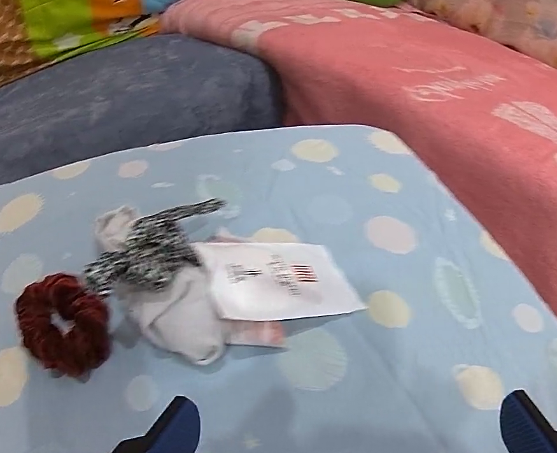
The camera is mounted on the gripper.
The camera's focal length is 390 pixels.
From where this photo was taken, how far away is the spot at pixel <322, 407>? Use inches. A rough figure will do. 9
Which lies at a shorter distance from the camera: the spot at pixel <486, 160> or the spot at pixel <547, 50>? spot at pixel <486, 160>
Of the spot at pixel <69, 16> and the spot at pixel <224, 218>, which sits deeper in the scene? spot at pixel <69, 16>
